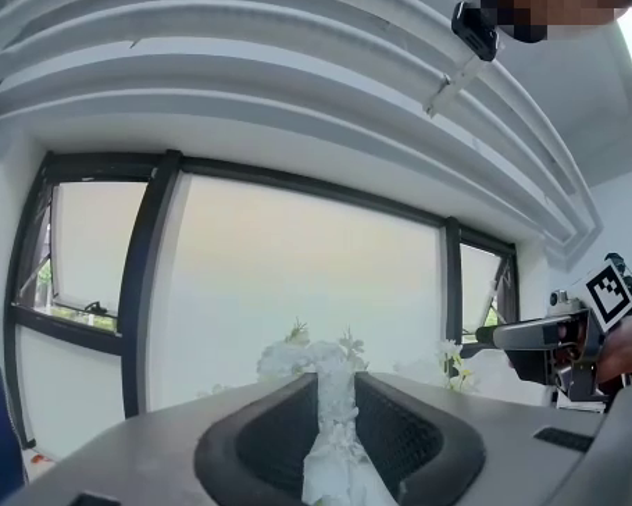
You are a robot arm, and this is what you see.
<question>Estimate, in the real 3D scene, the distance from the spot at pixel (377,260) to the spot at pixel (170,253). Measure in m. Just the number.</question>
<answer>0.999</answer>
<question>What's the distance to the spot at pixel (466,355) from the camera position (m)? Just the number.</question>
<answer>1.061</answer>
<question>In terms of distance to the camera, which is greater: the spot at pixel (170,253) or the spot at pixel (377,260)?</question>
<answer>spot at pixel (377,260)</answer>
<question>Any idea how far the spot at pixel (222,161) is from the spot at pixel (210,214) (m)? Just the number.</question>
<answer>0.249</answer>
